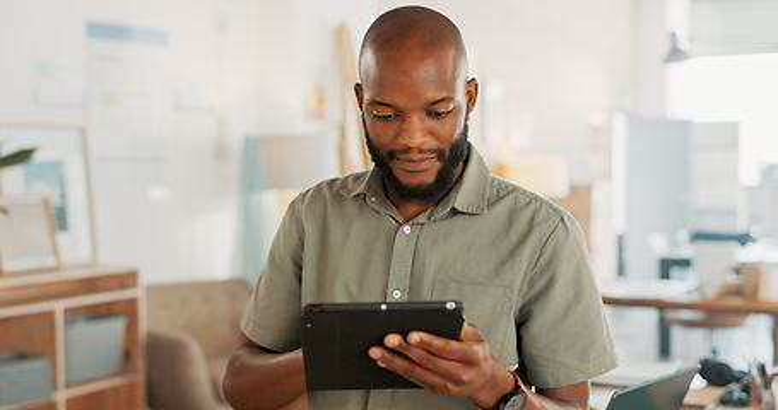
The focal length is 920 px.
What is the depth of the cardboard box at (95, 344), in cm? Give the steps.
Edge pixels: (89, 314), (89, 379)
True size ≈ 29.0 cm
Apparent size = 379 - 314 = 65 px
Depth = focal length × true size / apparent size = 920 × 29.0 / 65 = 410.5 cm
